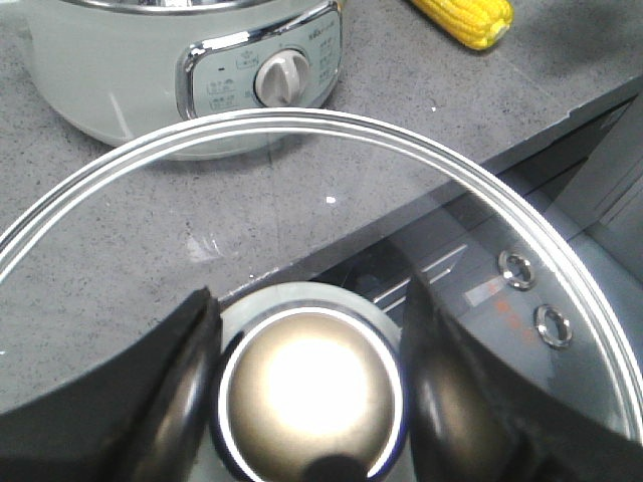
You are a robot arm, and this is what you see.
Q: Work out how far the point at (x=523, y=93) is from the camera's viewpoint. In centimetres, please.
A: 45.8 centimetres.
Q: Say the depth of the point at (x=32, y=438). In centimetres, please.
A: 6.2 centimetres.
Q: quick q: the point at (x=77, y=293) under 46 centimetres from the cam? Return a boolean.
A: True
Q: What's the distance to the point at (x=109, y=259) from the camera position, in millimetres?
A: 341 millimetres.
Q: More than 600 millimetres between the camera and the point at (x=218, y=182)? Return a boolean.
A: False
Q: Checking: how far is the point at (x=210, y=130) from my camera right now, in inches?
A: 7.0 inches.
